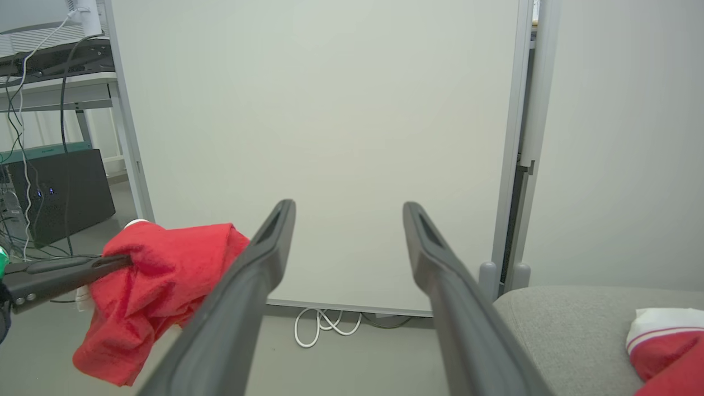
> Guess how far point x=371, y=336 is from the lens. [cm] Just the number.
79.2
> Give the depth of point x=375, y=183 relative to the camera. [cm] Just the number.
68.0
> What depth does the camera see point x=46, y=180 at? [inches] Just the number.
54.4
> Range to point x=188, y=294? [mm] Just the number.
213
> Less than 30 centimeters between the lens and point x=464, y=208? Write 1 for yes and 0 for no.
0
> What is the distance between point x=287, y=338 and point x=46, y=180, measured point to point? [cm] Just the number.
164.2
